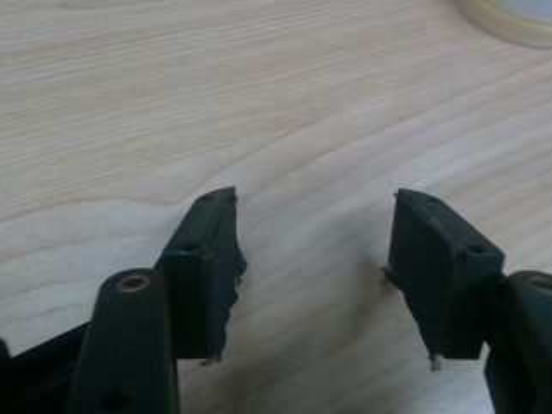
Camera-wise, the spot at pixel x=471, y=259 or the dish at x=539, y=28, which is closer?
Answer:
spot at pixel x=471, y=259
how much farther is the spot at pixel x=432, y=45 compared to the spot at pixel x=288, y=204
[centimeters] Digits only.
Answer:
3.7
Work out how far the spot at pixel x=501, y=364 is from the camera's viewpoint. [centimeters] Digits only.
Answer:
6.5
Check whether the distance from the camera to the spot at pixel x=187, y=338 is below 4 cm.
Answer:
No.
